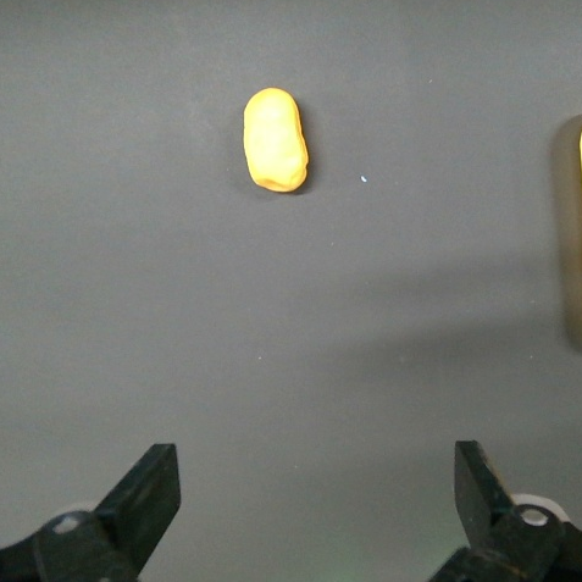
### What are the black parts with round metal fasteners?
The gripper's fingers

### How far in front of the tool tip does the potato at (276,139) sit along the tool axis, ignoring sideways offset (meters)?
0.282 m

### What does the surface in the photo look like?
It is a plain, smooth grey surface with a few tiny pale specks on it.

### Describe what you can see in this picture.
A plain grey surface is seen from above, with a small yellow lump lying near the top. Two black gripper fingers reach in from the bottom corners. At the right edge there is a dark shadow and a sliver of something yellow that is mostly out of view.

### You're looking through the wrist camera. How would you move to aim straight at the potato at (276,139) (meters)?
left 0.055 m, up 0.179 m

